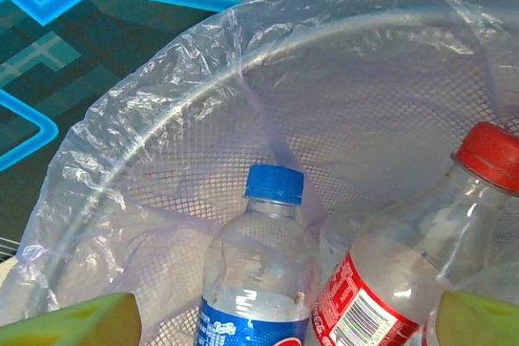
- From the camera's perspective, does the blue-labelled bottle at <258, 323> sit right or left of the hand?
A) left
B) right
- A
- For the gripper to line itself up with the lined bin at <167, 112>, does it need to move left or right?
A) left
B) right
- A
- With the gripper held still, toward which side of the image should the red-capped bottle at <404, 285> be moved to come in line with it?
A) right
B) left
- B
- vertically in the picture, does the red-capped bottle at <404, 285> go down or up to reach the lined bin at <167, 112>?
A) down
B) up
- B
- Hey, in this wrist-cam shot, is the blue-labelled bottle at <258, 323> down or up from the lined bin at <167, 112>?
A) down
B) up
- A
